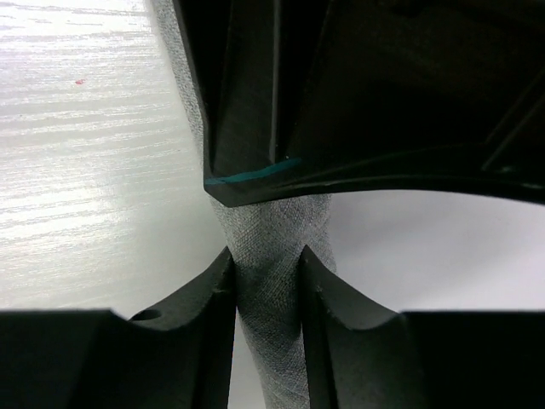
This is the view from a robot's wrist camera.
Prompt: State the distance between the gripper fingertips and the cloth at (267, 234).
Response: About 0.04 meters straight-line.

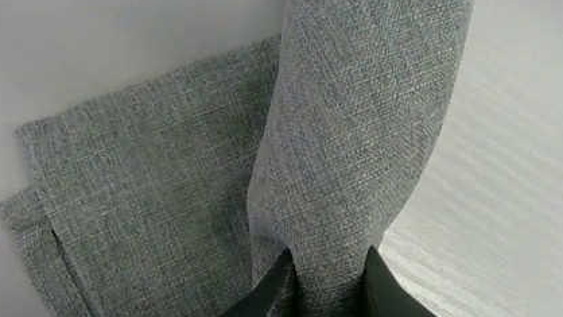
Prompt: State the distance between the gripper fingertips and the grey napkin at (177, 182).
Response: About 0.05 meters straight-line.

